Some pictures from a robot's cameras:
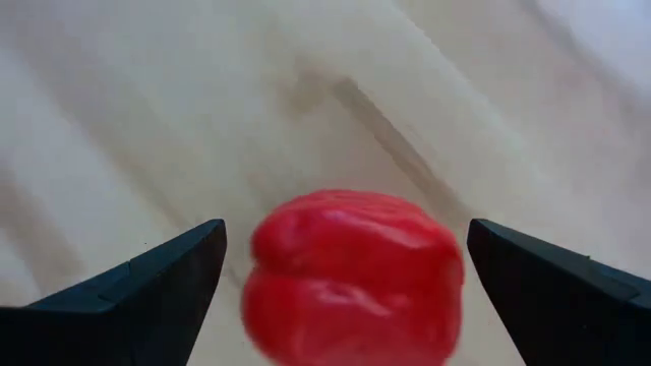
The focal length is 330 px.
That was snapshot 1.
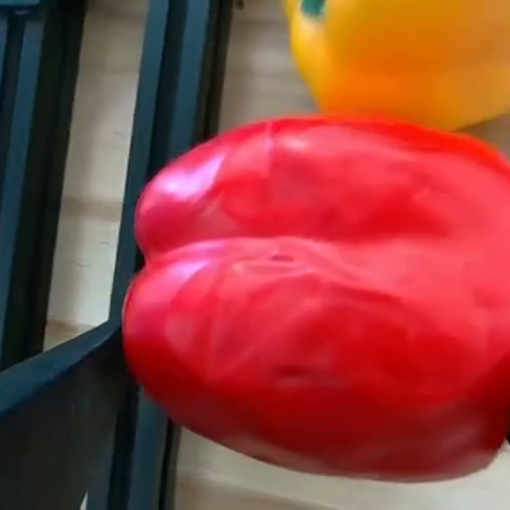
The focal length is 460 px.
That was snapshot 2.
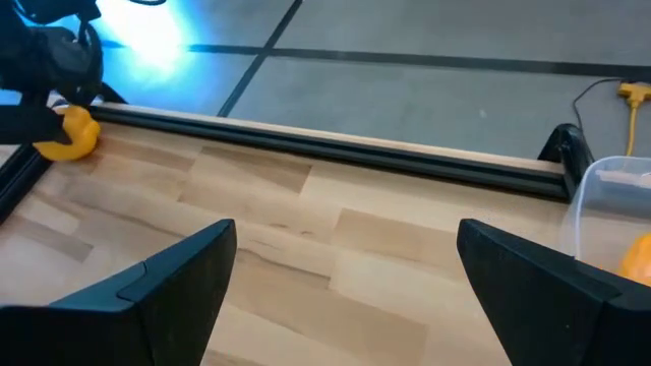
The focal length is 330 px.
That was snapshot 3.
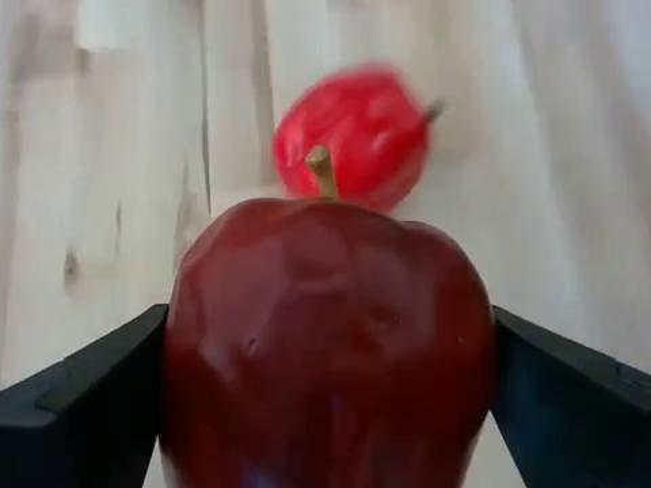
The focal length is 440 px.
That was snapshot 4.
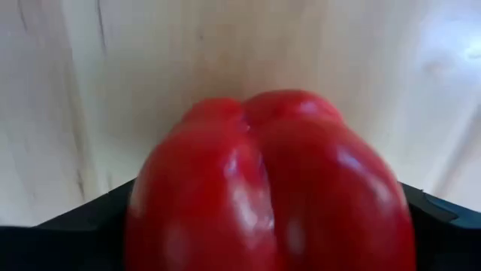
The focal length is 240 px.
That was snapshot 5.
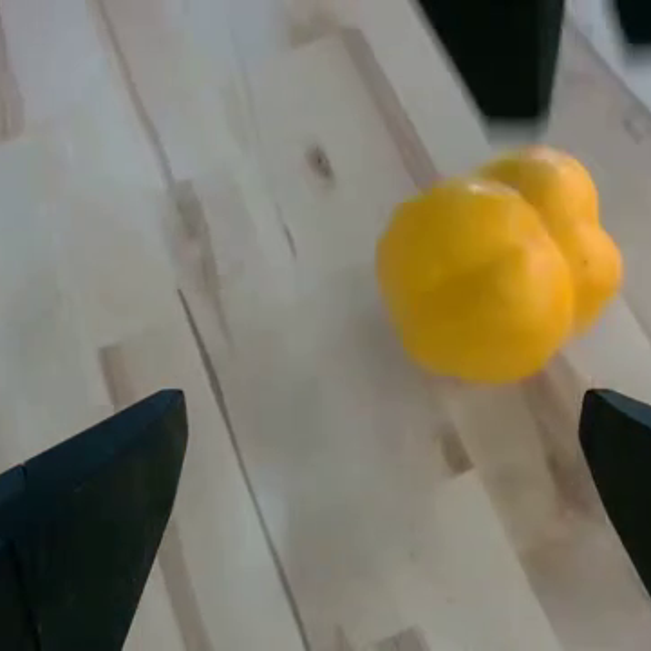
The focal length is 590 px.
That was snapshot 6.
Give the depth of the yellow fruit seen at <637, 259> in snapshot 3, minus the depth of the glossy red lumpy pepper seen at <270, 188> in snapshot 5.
168mm
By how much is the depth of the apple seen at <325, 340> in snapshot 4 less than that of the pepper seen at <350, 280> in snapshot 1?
54mm
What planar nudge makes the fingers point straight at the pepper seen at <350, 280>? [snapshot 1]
left: 0mm / down: 25mm
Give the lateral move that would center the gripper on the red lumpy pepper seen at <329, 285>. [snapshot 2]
right: 1mm
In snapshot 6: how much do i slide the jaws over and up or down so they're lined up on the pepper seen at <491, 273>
right: 34mm / up: 8mm
